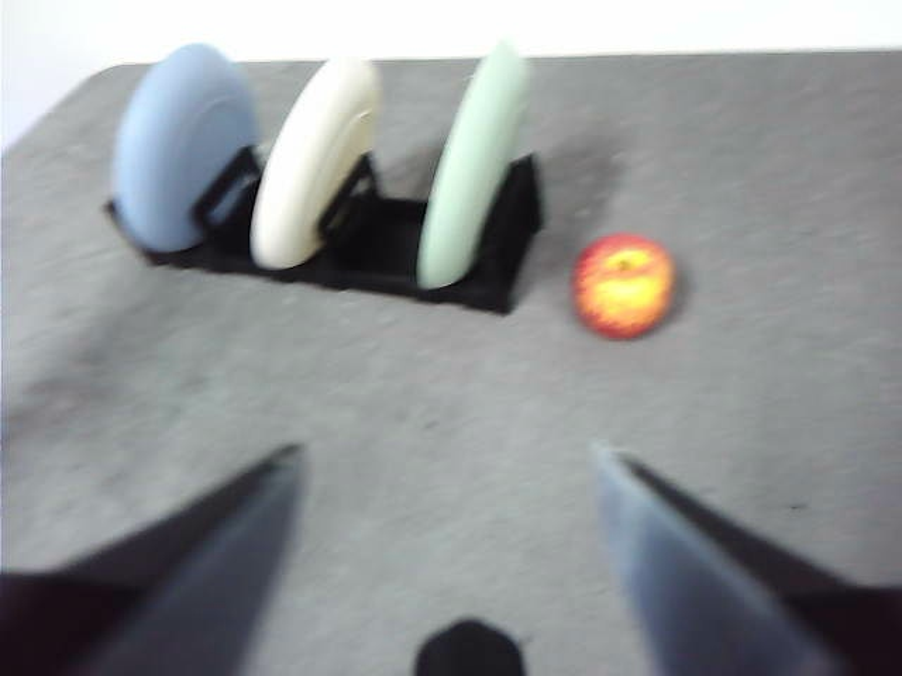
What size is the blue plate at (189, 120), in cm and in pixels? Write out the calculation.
True size ~ 17.7 cm
Edges: (129, 234), (228, 60)
Size in the image = sqrt((228 - 129)**2 + (234 - 60)**2) = 200 px
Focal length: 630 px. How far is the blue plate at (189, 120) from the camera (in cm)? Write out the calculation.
Distance = focal length * true size / size in the image = 630 * 17.7 / 200 = 55.8 cm
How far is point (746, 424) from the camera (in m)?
0.428
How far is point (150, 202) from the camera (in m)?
0.536
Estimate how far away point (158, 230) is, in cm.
56.9
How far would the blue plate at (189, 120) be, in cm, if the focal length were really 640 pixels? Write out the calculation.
Distance = focal length * true size / size in the image = 640 * 17.7 / 200 = 56.6 cm
